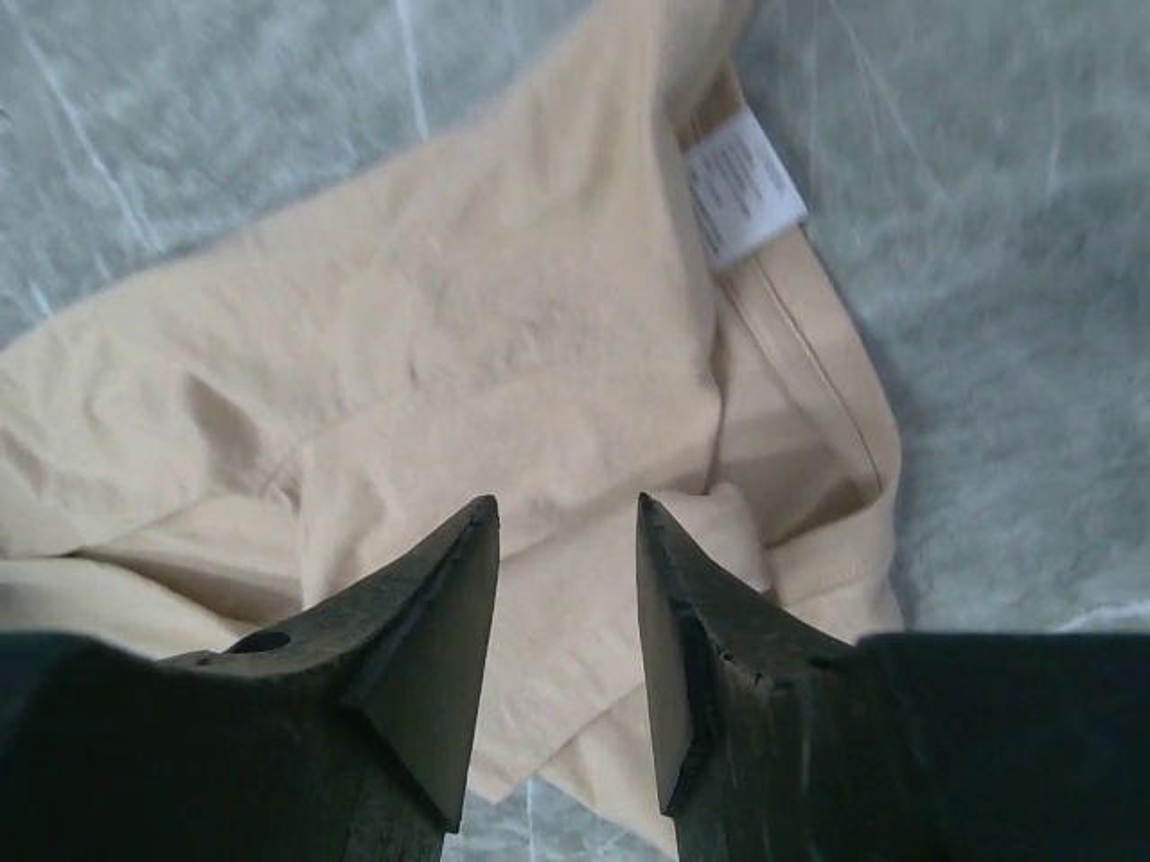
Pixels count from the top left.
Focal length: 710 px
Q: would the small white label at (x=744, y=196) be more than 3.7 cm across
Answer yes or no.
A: No
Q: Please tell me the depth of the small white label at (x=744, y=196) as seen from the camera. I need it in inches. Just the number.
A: 7.6
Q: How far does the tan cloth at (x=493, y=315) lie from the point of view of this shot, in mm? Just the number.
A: 240
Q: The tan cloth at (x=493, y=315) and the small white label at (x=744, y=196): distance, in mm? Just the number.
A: 93
